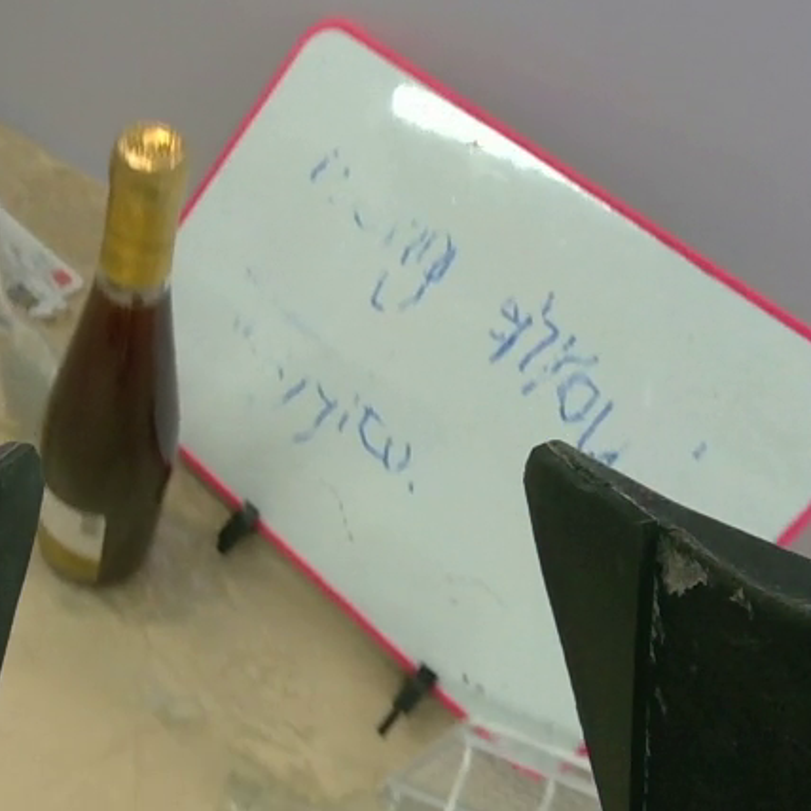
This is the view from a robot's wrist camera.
For someone facing the lens head-on, which arm, left or right, would have to reach across their body to touch the wine bottle at (x=112, y=402)? left
If someone blew on the wine bottle at (x=112, y=402) from the side facing away from the middle of the photo, which way would it drift in the image, right or left? right
On a crowded shelf, which would be harder to squeeze into a gap, the gold foil cap at (x=150, y=150) or the wine bottle at (x=112, y=402)? the wine bottle
If you slide a card upward over the picture from the bottom, which of the gold foil cap at (x=150, y=150) or the wine bottle at (x=112, y=402) disappears sooner? the wine bottle
